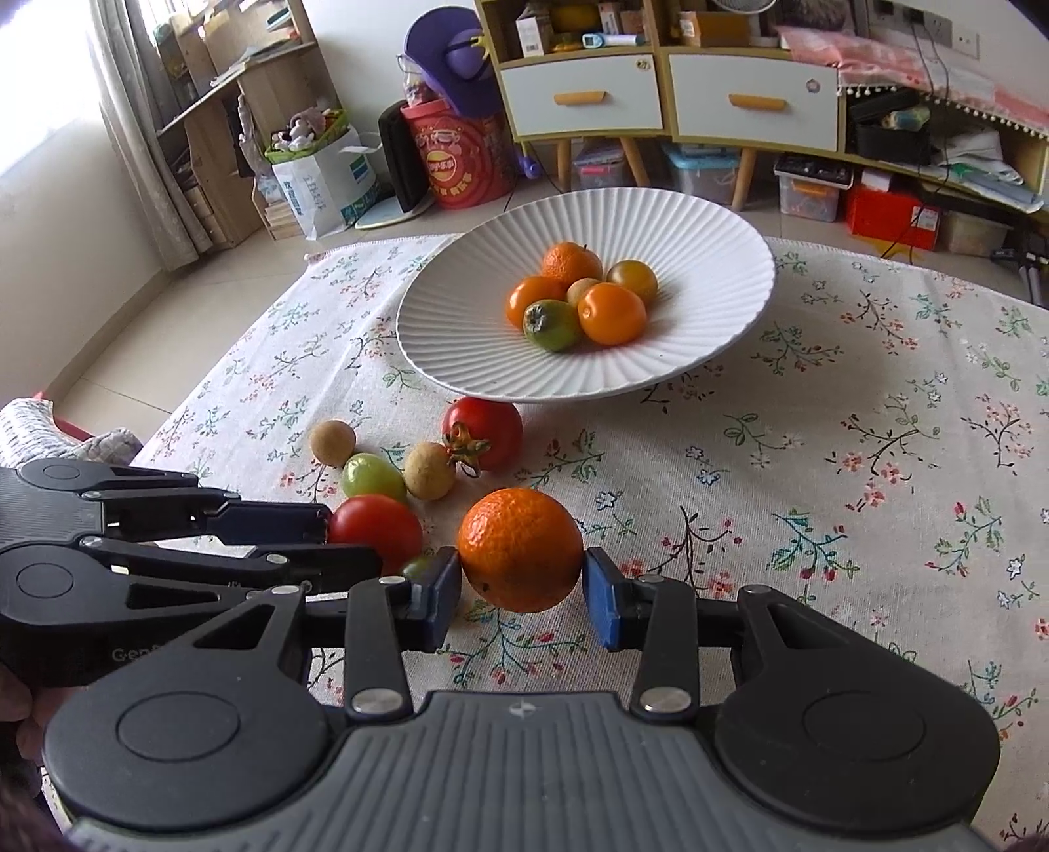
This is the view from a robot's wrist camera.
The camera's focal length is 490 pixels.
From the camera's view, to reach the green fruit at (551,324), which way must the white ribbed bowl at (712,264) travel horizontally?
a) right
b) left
b
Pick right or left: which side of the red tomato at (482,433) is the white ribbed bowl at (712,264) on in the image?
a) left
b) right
b
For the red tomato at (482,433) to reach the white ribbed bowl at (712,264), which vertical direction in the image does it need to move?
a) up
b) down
a
